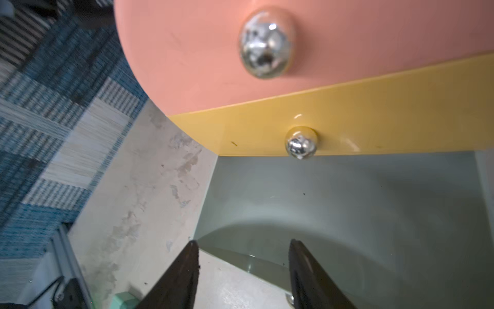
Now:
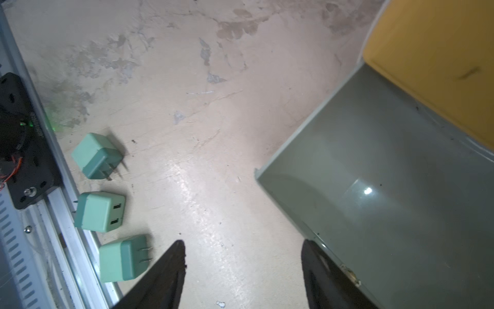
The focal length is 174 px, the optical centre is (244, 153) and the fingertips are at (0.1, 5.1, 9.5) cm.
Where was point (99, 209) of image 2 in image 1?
out of view
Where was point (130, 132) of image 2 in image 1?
[142, 277]
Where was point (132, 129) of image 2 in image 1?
[143, 274]
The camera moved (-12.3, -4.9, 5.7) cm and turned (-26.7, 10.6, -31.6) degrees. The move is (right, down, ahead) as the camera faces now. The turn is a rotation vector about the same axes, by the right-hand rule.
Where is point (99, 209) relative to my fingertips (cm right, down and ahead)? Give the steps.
In image 1: out of view, so can't triangulate
Estimated depth ≈ 21.4 cm
Right of the camera ≈ -17.9 cm
Down from the camera ≈ 6.6 cm
From the fingertips = (right, down, depth) − fingertips = (-17.9, 6.6, 21.4) − (0.1, 5.1, 9.5) = (-18.0, 1.5, 11.9) cm
If I closed now, would that point be between the fingertips? no
